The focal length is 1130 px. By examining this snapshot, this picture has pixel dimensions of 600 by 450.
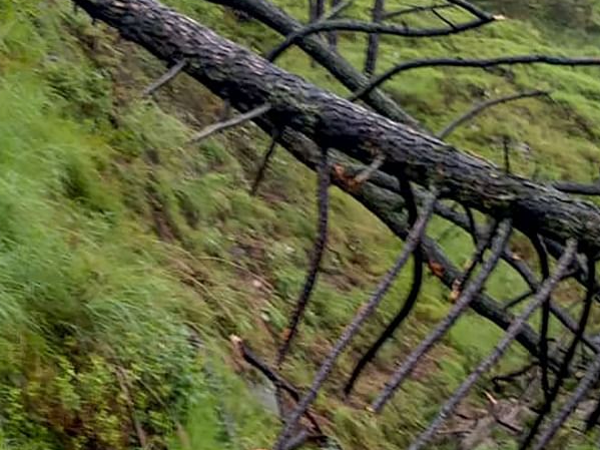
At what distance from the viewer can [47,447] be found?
4697 millimetres

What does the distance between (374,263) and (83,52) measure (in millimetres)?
3035

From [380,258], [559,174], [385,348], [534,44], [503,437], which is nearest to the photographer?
[503,437]

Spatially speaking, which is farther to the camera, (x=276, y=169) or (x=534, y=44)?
(x=534, y=44)

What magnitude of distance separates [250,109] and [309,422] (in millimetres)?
1789

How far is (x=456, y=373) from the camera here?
8098mm

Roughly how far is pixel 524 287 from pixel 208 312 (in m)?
4.82

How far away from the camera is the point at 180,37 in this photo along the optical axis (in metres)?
6.74

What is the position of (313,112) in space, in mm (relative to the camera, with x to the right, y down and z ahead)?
(73, -617, 6230)

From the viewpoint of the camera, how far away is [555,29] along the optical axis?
20.4 metres

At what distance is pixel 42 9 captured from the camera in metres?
7.84

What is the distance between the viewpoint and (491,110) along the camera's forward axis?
15.4 meters

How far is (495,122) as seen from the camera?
15067 millimetres

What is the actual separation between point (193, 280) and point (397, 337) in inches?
90.4

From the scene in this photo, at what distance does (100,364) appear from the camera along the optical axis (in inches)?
202

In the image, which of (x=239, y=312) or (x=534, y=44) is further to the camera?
(x=534, y=44)

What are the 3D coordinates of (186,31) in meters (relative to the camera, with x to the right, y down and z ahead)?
(-0.66, -1.14, 6.76)

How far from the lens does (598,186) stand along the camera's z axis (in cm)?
676

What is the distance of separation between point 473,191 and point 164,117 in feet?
10.6

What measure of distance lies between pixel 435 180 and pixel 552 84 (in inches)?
473

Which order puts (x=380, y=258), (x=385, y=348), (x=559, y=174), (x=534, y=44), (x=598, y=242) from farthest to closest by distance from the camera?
(x=534, y=44)
(x=559, y=174)
(x=380, y=258)
(x=385, y=348)
(x=598, y=242)

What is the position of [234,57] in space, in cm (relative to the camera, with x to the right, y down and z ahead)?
(-37, -96, 656)
